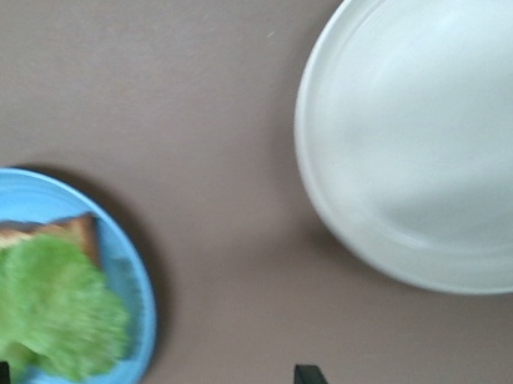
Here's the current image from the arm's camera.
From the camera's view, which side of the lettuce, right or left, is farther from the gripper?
left
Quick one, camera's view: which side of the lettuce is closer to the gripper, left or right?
right
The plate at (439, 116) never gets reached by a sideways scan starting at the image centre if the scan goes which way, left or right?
left
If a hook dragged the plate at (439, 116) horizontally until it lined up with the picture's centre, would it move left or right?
left
